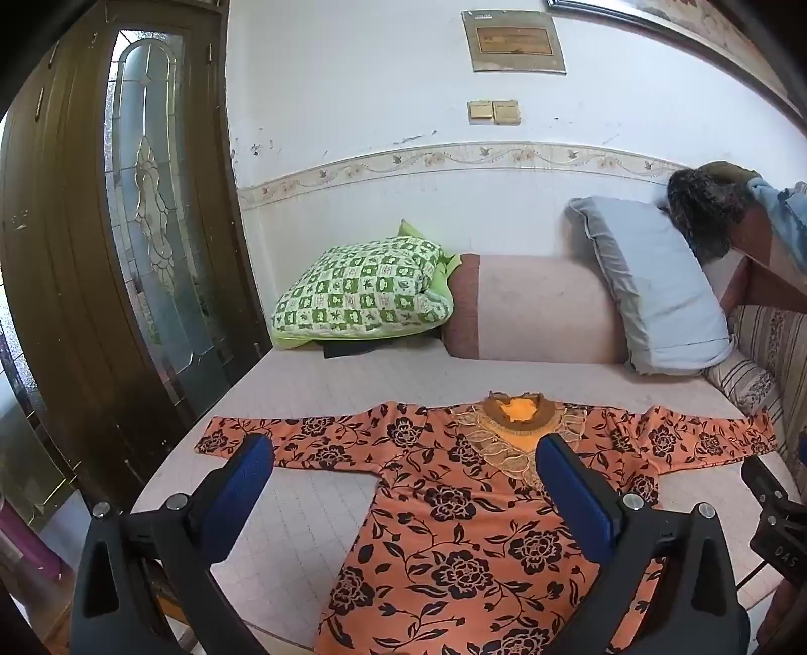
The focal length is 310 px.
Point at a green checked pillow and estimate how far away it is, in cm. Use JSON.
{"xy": [388, 287], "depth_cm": 70.9}
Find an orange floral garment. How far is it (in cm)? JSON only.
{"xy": [463, 560], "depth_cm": 32.4}
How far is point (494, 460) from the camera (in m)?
0.479
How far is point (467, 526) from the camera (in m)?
0.371
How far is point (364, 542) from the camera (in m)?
0.354
